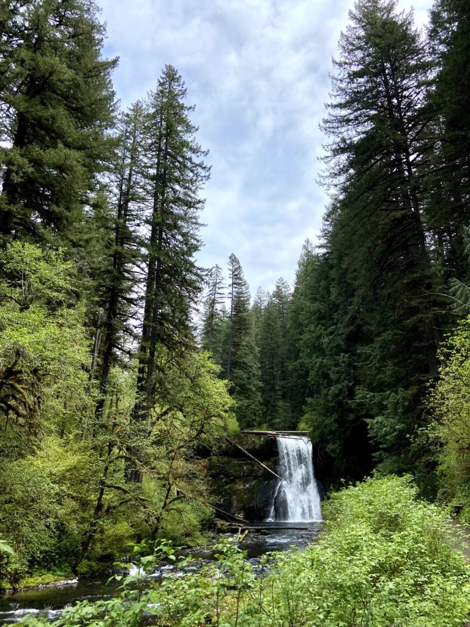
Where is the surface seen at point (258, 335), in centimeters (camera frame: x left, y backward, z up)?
(-293, -4719, -278)

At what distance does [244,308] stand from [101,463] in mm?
29929

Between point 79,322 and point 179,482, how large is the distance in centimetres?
708

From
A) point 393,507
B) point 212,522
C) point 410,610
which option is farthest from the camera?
point 212,522

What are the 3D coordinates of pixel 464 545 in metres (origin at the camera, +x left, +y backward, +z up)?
(-3.03, -5.01, -3.06)

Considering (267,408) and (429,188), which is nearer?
(429,188)

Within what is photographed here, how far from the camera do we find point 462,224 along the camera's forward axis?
38.0ft

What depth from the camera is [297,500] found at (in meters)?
23.9

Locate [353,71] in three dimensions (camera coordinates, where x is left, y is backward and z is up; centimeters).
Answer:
(-483, -1548, 988)

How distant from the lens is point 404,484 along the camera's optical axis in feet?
35.3

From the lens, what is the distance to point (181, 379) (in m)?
15.8

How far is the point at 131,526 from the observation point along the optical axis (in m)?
12.3

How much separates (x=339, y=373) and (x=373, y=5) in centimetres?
1778

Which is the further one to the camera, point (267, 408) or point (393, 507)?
point (267, 408)

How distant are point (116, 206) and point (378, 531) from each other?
1507 centimetres

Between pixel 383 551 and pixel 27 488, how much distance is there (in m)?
7.01

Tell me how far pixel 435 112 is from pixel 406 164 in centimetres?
185

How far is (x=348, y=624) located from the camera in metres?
3.48

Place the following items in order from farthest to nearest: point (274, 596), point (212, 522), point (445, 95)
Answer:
point (212, 522) > point (445, 95) > point (274, 596)

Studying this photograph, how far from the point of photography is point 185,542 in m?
13.4

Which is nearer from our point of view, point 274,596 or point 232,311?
point 274,596

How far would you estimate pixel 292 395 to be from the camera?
3481 centimetres

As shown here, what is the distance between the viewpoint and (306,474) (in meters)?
25.0
